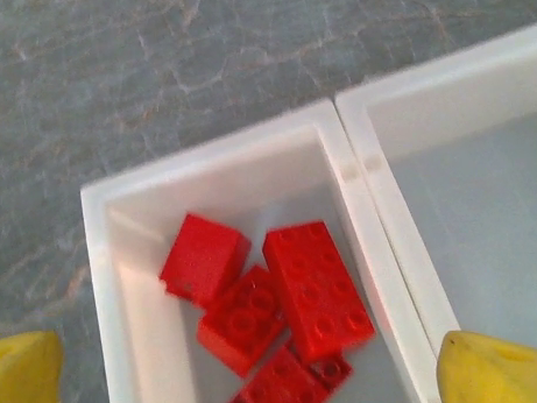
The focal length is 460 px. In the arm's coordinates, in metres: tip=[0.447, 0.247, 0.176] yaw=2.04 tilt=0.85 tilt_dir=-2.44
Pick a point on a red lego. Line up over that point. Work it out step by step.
Red lego: pixel (206, 256)
Spot straight below the gripper: (315, 354)
Gap right in the image ≈ -0.053 m
Gap up in the image ≈ 0.046 m
Image right, in the arm's axes = (cos(yaw), sin(yaw)) = (cos(2.04), sin(2.04)) = (-0.452, 0.892)
Image up, in the arm's axes = (-sin(yaw), cos(yaw)) = (-0.892, -0.452)
Move = gap right · image right + gap up · image up = -0.053 · (-0.452, 0.892) + 0.046 · (-0.892, -0.452) = (-0.017, -0.068) m
Goal = tip + move = (0.447, 0.247) + (-0.017, -0.068) = (0.430, 0.179) m
Distance to move = √((-0.017)² + (-0.068)²) = 0.070 m
Lined up before the move (within 0.02 m)? 0.070 ≥ 0.02, so no
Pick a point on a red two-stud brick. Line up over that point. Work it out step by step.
Red two-stud brick: pixel (242, 320)
Spot straight below the gripper: (315, 354)
Gap right in the image ≈ -0.037 m
Gap up in the image ≈ 0.015 m
Image right, in the arm's axes = (cos(yaw), sin(yaw)) = (cos(2.04), sin(2.04)) = (-0.452, 0.892)
Image up, in the arm's axes = (-sin(yaw), cos(yaw)) = (-0.892, -0.452)
Move = gap right · image right + gap up · image up = -0.037 · (-0.452, 0.892) + 0.015 · (-0.892, -0.452) = (0.003, -0.040) m
Goal = tip + move = (0.447, 0.247) + (0.003, -0.040) = (0.450, 0.207) m
Distance to move = √(0.003² + (-0.040)²) = 0.040 m
Lined up before the move (within 0.02 m)? 0.040 ≥ 0.02, so no
